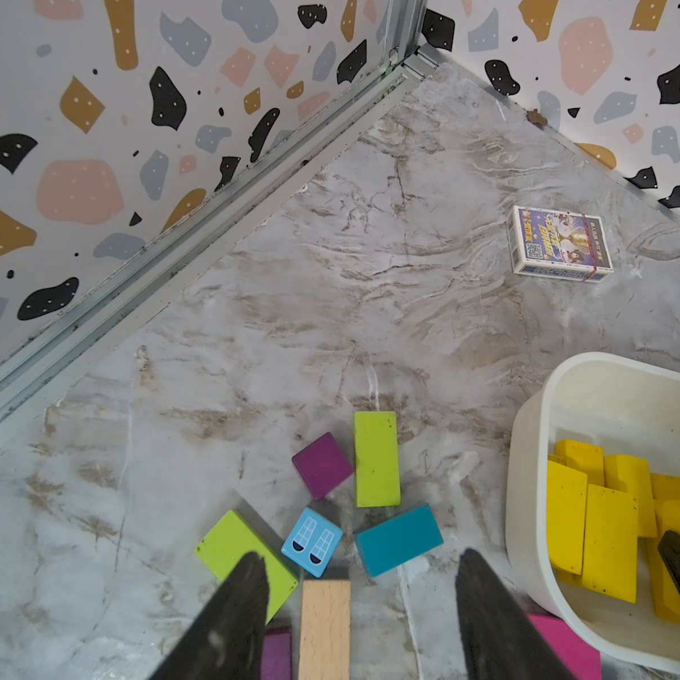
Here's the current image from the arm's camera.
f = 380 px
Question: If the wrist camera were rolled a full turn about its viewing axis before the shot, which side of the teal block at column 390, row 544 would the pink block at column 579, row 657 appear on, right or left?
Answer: right

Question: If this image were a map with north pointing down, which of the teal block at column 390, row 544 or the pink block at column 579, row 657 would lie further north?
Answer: the pink block

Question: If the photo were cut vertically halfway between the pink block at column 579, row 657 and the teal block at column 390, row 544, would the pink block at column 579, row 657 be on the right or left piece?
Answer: right

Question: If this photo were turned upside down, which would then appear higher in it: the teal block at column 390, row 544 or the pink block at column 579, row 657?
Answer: the pink block

